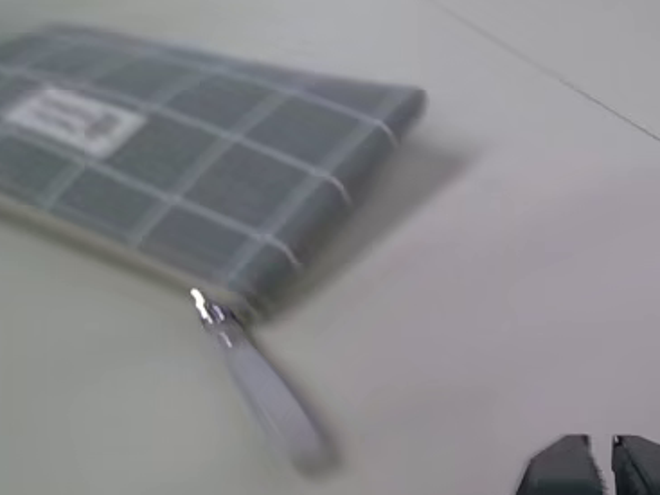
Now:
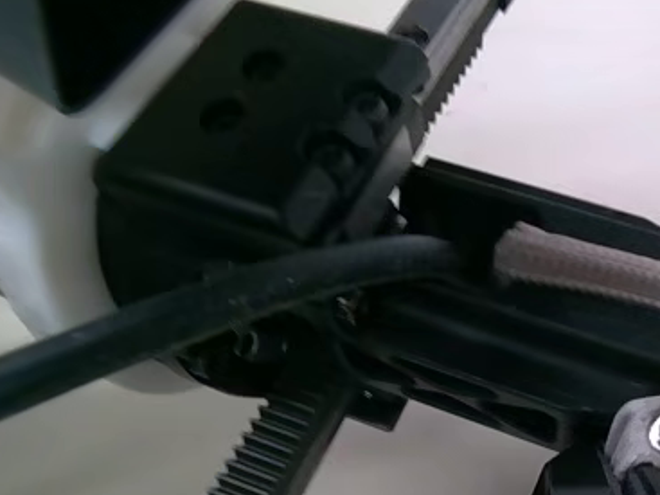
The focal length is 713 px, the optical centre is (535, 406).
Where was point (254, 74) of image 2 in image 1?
out of view
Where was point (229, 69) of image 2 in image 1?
out of view
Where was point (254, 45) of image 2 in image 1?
out of view
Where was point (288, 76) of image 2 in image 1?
out of view
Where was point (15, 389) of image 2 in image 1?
out of view
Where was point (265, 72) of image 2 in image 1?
out of view
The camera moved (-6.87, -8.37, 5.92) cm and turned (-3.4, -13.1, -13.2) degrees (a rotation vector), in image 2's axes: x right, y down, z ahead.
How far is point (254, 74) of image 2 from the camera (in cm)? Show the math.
In image 1: out of view, so can't triangulate
Depth ≈ 9.1 cm
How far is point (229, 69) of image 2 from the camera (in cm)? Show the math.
In image 1: out of view, so can't triangulate
Depth ≈ 8.9 cm
